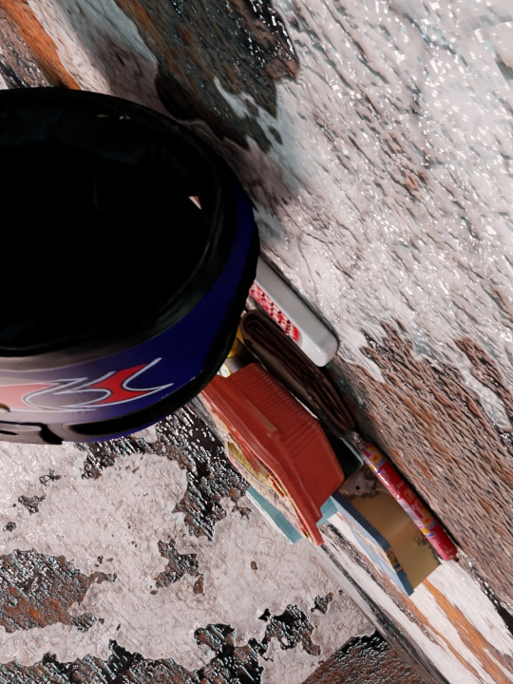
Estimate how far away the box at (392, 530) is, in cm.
93.4
